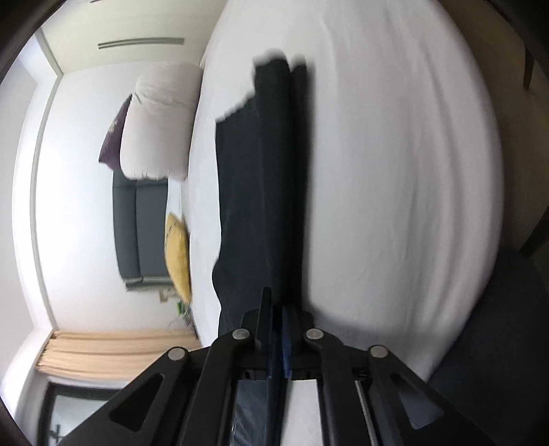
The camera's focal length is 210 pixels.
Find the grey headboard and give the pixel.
[137, 226]

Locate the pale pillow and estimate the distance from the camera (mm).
[161, 120], 794 mm

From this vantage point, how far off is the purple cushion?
863 mm

